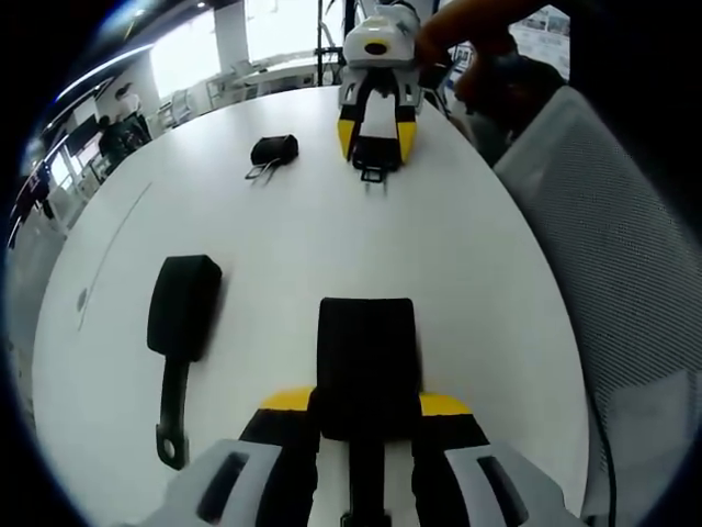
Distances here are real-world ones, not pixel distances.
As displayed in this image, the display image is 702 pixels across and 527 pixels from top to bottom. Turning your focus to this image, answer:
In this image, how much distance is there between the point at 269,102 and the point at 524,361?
26.65 inches

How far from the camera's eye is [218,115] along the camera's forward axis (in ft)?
1.374

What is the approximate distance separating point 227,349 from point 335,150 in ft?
0.813

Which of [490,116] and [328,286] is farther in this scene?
[490,116]

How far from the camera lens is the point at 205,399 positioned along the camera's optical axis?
11.4 cm

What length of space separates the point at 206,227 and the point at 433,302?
218mm

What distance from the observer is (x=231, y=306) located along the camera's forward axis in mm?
149

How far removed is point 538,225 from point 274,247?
0.278 meters

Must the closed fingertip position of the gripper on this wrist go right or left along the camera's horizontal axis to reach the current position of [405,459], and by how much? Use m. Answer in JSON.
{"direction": "right", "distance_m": 0.021}

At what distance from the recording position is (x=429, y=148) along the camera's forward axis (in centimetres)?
26.6

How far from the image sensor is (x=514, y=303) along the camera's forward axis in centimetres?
15.2

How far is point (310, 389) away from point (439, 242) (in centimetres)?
14.5

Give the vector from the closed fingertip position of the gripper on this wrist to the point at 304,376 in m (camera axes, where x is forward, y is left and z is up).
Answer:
(0.012, 0.037, 0.002)

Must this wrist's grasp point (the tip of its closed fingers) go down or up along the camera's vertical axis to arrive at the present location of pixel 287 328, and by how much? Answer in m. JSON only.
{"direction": "up", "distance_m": 0.028}

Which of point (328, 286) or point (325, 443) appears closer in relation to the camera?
point (325, 443)

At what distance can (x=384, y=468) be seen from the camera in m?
0.097

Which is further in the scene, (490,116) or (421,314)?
(490,116)

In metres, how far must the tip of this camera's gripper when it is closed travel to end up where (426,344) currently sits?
0.048

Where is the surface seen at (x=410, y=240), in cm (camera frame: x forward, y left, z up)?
(18.0, -4.0, 3.2)

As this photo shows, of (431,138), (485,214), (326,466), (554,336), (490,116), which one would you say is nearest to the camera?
(326,466)

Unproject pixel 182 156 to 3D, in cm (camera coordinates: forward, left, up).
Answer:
(29.7, 34.1, 23.8)

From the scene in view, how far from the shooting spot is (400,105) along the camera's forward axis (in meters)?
0.204

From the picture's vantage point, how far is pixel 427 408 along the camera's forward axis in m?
0.085

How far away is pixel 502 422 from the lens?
0.109 meters

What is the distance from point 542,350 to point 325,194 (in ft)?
0.762

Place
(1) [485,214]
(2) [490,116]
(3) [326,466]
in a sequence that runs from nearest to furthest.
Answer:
(3) [326,466] → (1) [485,214] → (2) [490,116]

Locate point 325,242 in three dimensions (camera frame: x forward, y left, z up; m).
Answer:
(0.179, 0.028, 0.030)
